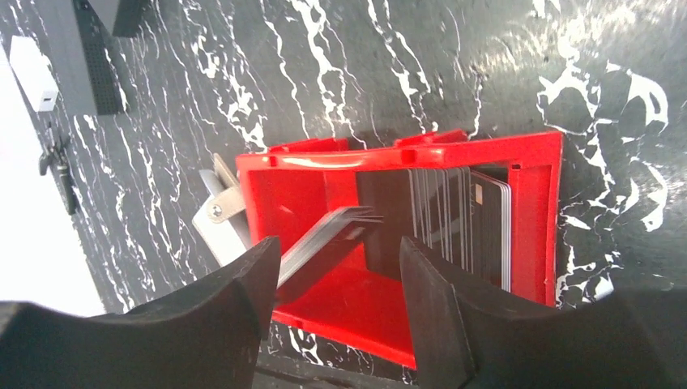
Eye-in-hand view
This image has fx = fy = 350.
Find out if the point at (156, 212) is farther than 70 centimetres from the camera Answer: no
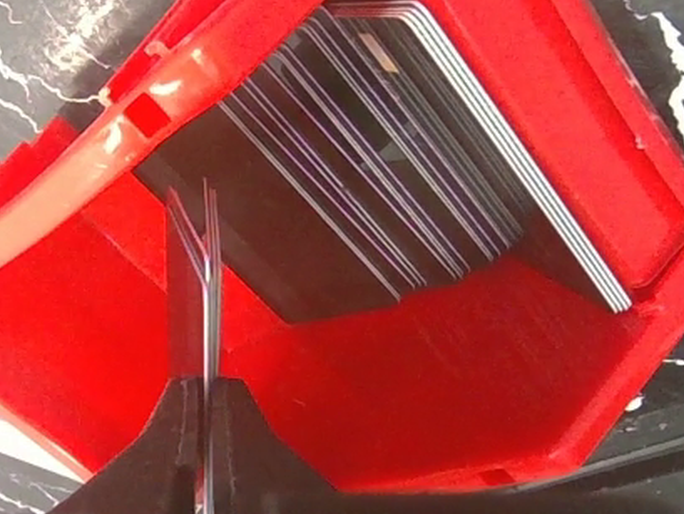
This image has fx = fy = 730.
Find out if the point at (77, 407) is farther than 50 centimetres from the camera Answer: no
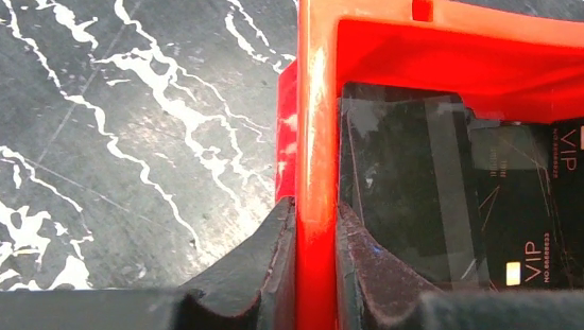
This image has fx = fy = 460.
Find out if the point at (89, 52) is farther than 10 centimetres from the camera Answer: yes
